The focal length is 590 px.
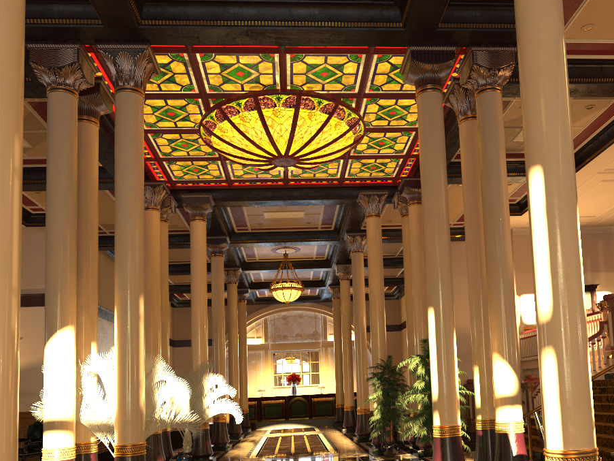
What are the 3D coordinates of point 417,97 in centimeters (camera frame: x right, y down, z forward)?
(148, -177, 836)

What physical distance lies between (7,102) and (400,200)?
10.1 meters

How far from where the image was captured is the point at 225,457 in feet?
44.2

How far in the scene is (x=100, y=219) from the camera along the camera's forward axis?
635 inches

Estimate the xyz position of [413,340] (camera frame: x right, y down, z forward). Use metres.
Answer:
(2.39, 2.42, 12.89)

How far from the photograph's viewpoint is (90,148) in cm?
881

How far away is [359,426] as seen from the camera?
1560 centimetres

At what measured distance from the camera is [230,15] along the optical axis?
7.86 metres

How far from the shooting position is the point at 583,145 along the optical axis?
480 inches

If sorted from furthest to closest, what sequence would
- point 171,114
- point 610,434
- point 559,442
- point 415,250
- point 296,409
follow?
point 296,409, point 415,250, point 171,114, point 610,434, point 559,442

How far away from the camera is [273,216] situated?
1635 cm

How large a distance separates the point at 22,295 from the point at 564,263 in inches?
584

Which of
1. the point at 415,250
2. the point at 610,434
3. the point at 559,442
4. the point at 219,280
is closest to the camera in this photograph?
the point at 559,442

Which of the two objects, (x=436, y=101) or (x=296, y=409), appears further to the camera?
(x=296, y=409)

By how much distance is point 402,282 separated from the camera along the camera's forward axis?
2524cm

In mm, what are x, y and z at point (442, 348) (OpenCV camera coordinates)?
(1744, 1475, 7287)

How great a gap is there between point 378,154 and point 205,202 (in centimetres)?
392

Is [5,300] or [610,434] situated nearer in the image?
[5,300]

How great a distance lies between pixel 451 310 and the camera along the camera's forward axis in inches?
293

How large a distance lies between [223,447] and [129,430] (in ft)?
29.4

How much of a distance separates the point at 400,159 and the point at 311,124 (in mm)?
3072

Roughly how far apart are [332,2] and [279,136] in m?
2.93

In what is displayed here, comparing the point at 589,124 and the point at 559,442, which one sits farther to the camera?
the point at 589,124
